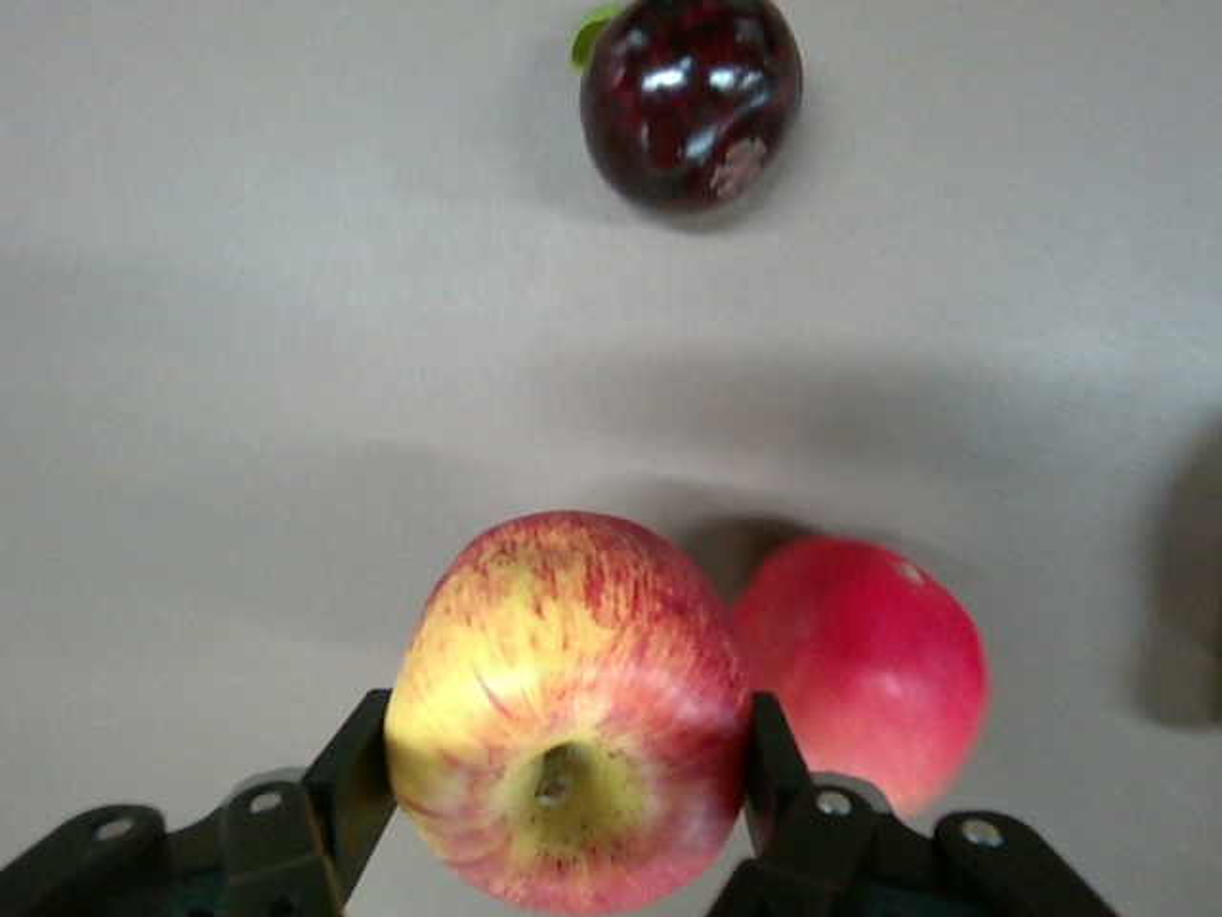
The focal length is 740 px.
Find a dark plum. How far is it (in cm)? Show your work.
Location: (690, 81)
Opposite edges: (581, 106), (799, 106)
Apparent span = 799 - 581 = 218 px
Physical span ≈ 5.9 cm
Depth = focal length * physical span / apparent span = 740 * 5.9 / 218 = 20.0 cm
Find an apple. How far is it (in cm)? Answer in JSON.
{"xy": [569, 707], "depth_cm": 11.8}
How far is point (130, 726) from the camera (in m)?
0.284
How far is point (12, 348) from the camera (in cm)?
26.0
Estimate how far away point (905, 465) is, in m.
0.249
